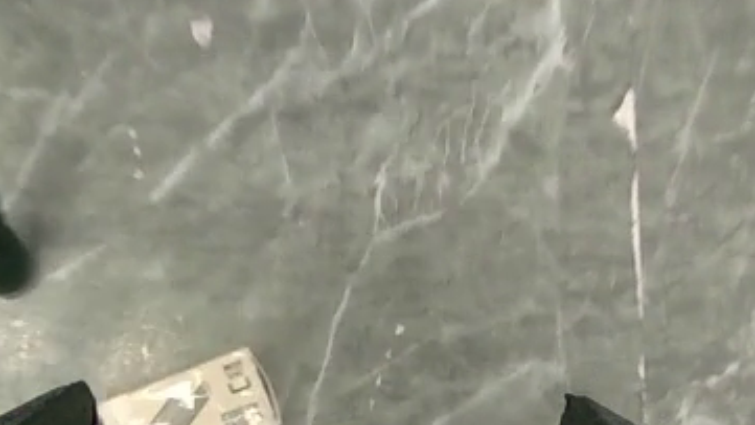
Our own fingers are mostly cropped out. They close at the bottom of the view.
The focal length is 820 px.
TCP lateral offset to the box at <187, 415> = Left by 5.1 cm.
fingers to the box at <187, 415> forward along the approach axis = 6.4 cm.
